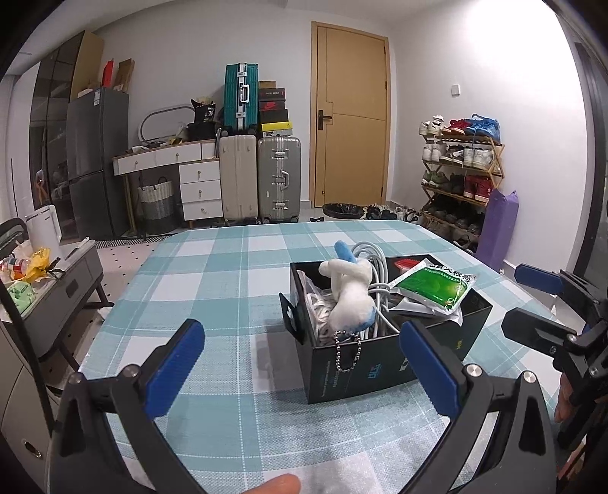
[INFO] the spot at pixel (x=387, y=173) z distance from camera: 2.5 m
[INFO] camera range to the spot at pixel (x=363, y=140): 2.3 m
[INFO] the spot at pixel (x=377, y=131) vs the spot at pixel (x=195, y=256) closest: The spot at pixel (x=195, y=256)
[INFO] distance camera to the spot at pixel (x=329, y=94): 2.0 m
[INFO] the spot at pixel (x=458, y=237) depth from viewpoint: 1.5 m
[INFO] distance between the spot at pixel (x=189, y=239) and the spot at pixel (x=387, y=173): 2.5 m
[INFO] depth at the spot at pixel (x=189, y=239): 0.5 m
